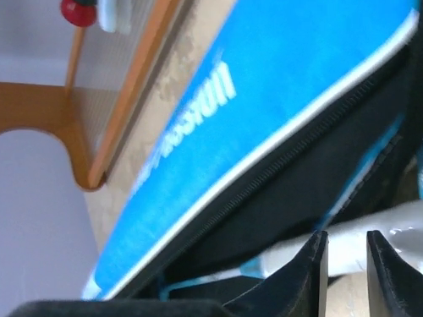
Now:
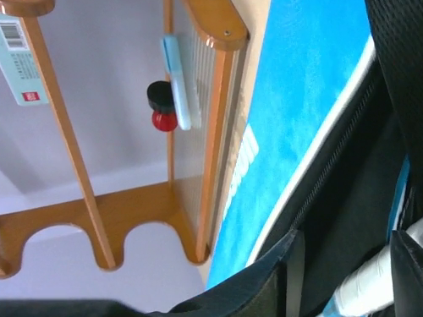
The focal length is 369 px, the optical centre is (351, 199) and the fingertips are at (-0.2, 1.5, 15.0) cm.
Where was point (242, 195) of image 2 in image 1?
[200, 137]
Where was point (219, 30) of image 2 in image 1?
out of view
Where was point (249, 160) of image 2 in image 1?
[218, 101]
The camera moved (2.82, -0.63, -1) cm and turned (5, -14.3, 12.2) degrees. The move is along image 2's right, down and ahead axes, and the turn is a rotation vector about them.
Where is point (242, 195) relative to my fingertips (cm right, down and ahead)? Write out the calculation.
In image 1: (200, 137)
Lens distortion: small
Corrected for the turn = (200, 137) rotated by (-5, 14.3, -12.2) degrees = (294, 194)
Shift in x = 294 - 242 = 52 px
Pixels from centre = 294 - 351 = -57 px
Depth = (focal length * move right - pixels from centre * move ahead) / shift = (369 * 2.82 - (-57) * (-1)) / 52 = (1040.58 - 57) / 52 = 983.58 / 52 = 18.9 cm
Right of the camera = (x - centre x) * depth / focal length = (242 - 351) * 18.9 / 369 = -5.6 cm
Down from the camera = (y - centre y) * depth / focal length = (195 - 199) * 18.9 / 369 = -0.2 cm
From the fingertips = (right, down, depth) - fingertips = (-5.6, -0.2, 18.9) - (-0.2, 1.5, 15.0) = (-5.4, -1.7, 3.9) cm
If I closed now, would that point be between the fingertips? no
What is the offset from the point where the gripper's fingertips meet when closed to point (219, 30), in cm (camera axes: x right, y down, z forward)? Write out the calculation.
In image 1: out of view, so can't triangulate
Depth by eye ~ 31.4 cm
Right of the camera ~ -11.3 cm
Down from the camera ~ -14.6 cm
From the fingertips = (right, down, depth) - fingertips = (-11.3, -14.6, 31.4) - (-0.2, 1.5, 15.0) = (-11.1, -16.1, 16.4) cm
If I closed now, would that point be between the fingertips? no
